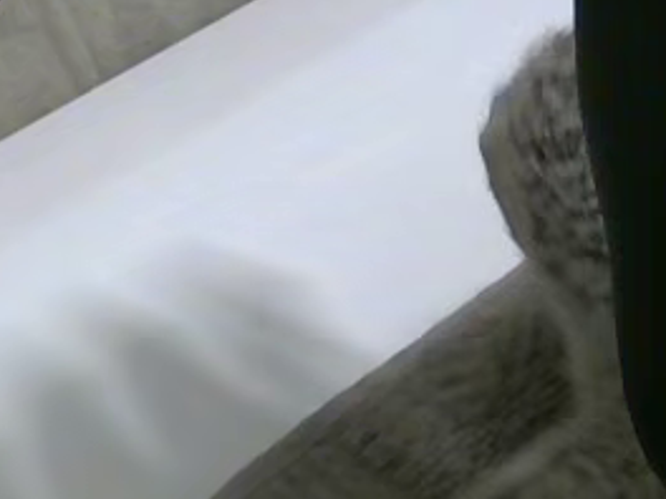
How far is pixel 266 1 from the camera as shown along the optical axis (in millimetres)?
559

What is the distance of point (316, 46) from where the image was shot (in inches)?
17.56

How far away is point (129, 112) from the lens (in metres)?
0.463

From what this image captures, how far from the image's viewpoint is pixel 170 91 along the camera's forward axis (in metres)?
0.468

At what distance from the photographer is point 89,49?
52.8 centimetres

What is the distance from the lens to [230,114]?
41.0 cm

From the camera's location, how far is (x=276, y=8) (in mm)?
538

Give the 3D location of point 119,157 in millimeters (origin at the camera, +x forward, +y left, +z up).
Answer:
(413, 90, 38)

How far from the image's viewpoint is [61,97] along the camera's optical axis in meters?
0.523

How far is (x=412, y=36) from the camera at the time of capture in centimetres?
41.5
